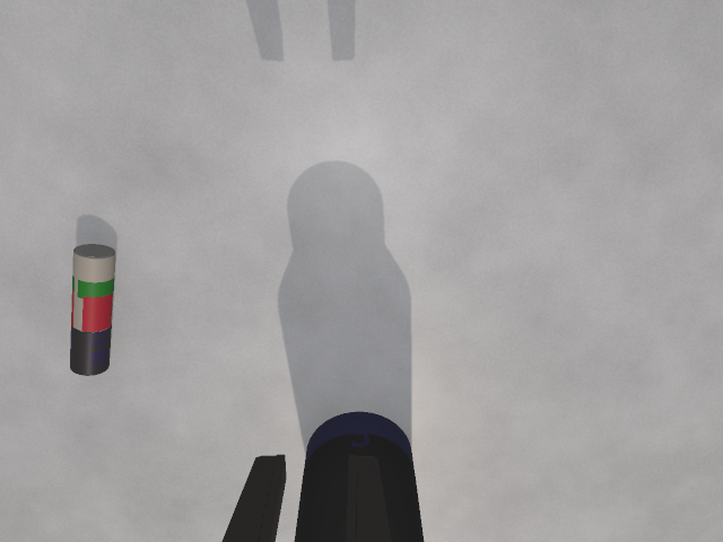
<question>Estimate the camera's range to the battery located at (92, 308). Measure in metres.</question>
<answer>0.213</answer>
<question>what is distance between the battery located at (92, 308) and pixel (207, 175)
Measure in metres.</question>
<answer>0.066</answer>
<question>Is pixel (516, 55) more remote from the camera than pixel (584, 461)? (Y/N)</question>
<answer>N</answer>
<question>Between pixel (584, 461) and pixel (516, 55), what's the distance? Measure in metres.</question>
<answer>0.175</answer>
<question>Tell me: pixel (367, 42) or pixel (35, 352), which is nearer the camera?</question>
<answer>pixel (367, 42)</answer>
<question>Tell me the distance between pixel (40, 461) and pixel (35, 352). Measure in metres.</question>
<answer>0.055</answer>
